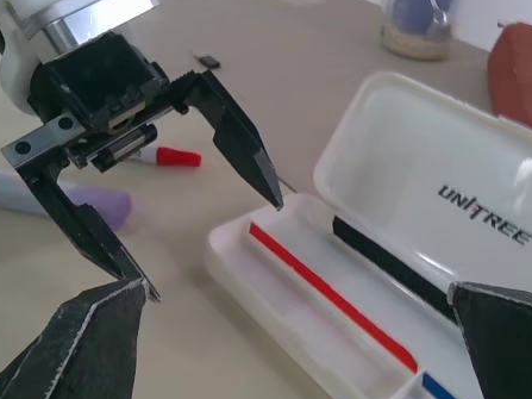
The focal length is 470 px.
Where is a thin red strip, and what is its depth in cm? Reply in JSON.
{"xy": [402, 355], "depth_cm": 24.5}
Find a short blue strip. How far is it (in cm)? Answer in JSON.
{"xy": [437, 391], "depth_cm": 23.2}
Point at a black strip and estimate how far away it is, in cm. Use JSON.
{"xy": [344, 231], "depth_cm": 29.9}
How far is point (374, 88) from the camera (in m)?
0.282
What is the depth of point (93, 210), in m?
0.214
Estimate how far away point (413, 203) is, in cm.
26.6
